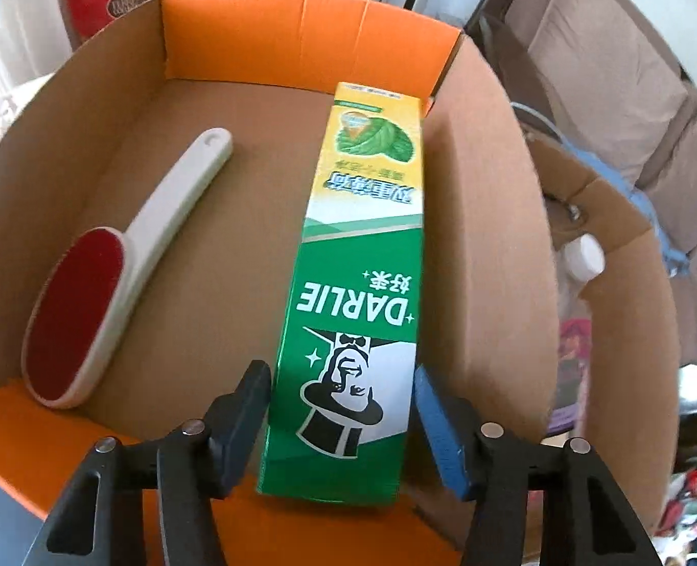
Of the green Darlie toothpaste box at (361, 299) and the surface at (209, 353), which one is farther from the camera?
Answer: surface at (209, 353)
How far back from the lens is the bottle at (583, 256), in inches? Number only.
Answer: 6.2
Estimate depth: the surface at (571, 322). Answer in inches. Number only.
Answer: 9.8
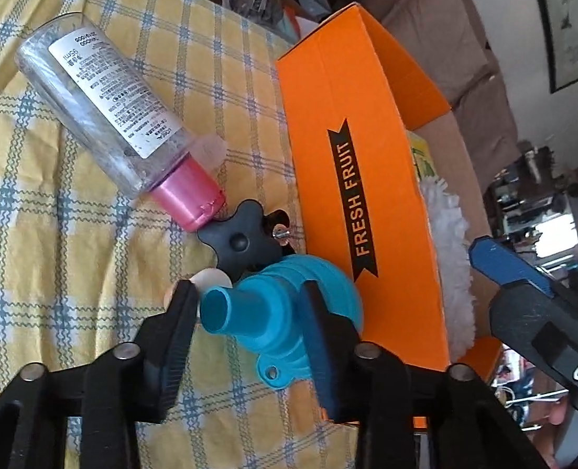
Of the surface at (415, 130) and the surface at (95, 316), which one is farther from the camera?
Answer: surface at (415, 130)
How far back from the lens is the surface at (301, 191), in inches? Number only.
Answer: 8.7
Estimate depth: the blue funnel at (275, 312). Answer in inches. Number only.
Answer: 4.7
